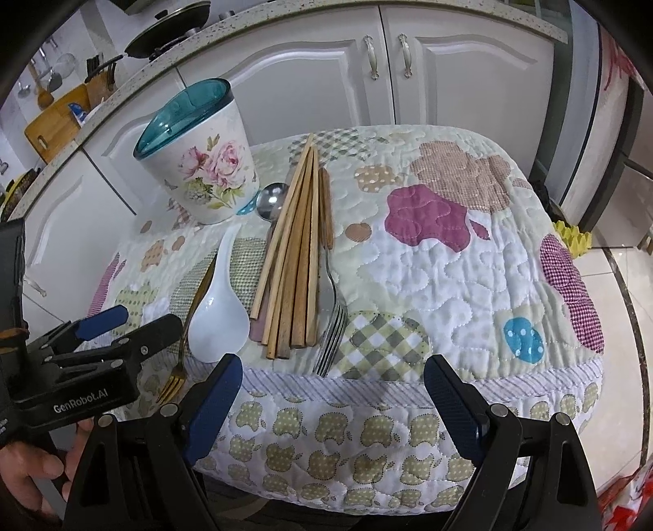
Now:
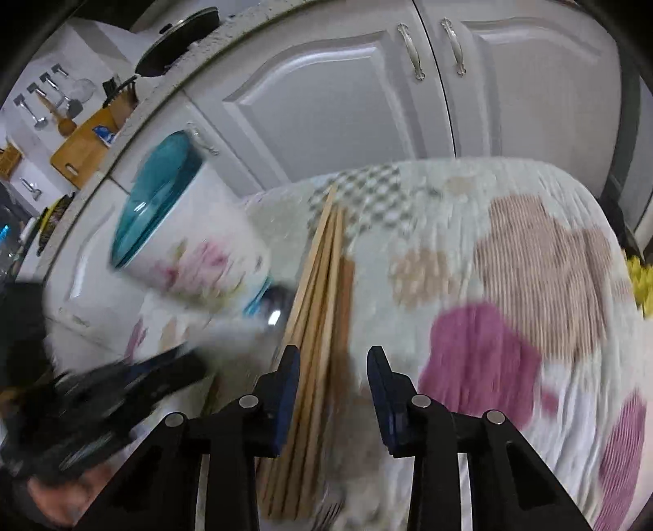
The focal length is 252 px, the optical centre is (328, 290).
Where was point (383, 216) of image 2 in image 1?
[347, 151]
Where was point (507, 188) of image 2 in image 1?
[433, 138]
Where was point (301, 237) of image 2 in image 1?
[285, 166]
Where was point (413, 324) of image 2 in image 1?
[374, 198]
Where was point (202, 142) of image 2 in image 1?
hidden
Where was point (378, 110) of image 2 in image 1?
[337, 100]
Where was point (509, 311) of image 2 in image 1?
[437, 189]
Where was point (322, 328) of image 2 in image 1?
[310, 203]
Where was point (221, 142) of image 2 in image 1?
hidden
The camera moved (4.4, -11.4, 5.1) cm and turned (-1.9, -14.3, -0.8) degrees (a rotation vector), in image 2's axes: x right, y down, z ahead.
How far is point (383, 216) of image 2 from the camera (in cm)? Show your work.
Match in image 1: (347, 151)
Lens distortion: too large to triangulate
Estimated depth ≈ 20.1 cm
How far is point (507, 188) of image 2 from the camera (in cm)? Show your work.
Match in image 1: (433, 138)
Lens distortion: too large to triangulate
Estimated depth ≈ 16.0 cm
